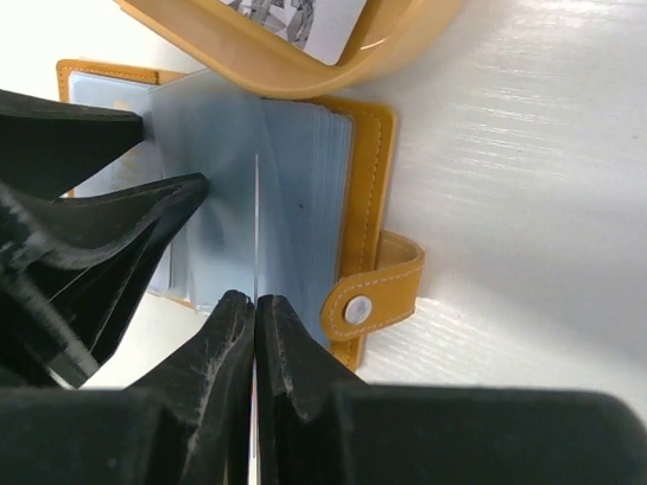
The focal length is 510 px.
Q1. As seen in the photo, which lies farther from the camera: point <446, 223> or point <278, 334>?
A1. point <446, 223>

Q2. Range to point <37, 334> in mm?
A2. 125

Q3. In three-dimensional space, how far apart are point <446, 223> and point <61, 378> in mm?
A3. 128

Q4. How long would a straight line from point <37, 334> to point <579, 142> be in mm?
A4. 153

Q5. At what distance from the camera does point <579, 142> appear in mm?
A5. 145

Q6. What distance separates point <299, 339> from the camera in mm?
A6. 103

